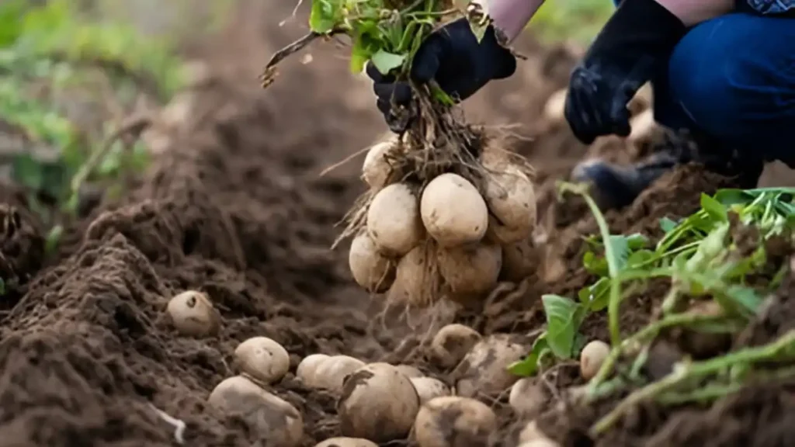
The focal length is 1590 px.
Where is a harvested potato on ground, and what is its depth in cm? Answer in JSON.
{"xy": [259, 411], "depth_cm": 137.6}
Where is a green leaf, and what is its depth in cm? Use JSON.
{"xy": [562, 323], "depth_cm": 137.6}
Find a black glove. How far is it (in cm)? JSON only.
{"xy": [446, 67], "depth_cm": 149.7}
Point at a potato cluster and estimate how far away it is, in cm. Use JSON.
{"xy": [442, 230], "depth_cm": 144.7}
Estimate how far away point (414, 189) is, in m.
1.50
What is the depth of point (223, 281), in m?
1.70
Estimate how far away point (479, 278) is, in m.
1.52
